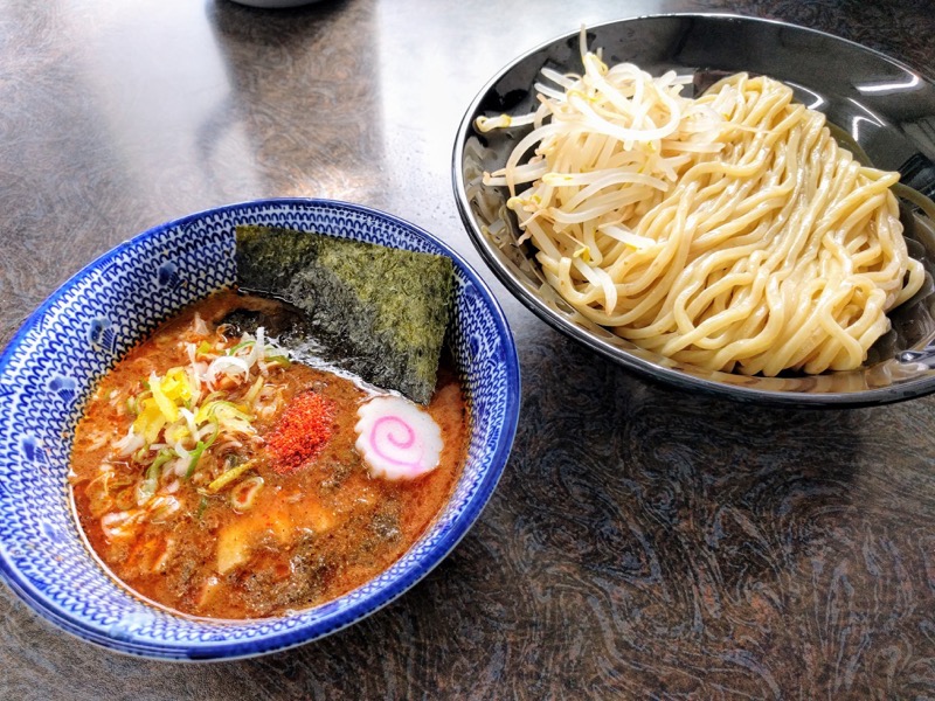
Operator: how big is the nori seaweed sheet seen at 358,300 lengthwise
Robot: About 8.3cm.
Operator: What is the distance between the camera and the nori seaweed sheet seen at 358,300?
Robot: About 33.4cm.
